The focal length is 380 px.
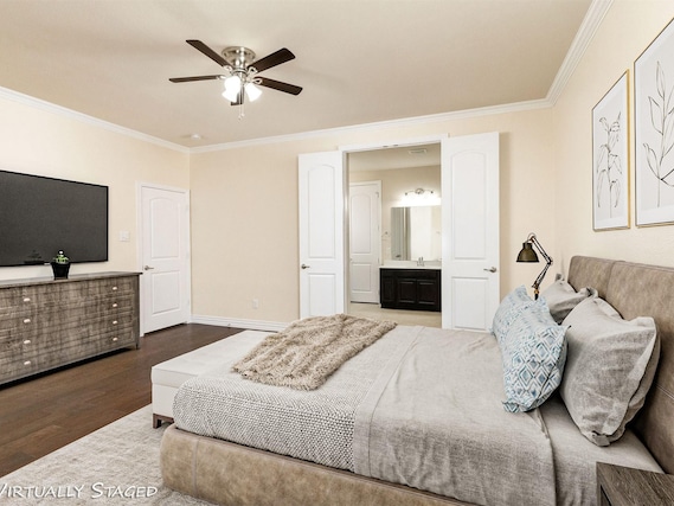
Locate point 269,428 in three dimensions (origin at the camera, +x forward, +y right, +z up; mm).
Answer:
(1564, -281, -726)

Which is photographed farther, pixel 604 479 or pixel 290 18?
pixel 290 18

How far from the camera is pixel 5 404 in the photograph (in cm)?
272

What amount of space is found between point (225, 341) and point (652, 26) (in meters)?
2.96

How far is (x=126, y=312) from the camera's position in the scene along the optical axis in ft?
13.5

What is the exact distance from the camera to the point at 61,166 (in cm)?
389

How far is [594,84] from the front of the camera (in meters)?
2.54

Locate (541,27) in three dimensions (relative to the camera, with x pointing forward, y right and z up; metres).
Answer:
(2.59, 1.36, 1.50)

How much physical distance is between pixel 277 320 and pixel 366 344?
118 inches

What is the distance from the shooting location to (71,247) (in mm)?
3952

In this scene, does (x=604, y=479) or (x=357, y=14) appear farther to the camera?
(x=357, y=14)

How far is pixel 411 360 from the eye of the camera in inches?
80.3

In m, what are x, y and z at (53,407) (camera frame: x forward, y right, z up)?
(2.69, -2.06, -1.12)

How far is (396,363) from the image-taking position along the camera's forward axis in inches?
79.3

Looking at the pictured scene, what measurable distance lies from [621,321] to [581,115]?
2.07 metres

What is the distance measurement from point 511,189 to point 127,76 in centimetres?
385

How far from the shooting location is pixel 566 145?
3339 millimetres

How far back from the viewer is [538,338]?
58.0 inches

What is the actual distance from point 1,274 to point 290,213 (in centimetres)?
306

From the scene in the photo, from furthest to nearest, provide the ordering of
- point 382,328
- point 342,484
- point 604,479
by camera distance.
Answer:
point 382,328
point 342,484
point 604,479

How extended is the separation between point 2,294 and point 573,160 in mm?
4696

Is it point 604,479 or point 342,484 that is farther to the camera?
point 342,484

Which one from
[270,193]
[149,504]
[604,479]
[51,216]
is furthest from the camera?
[270,193]
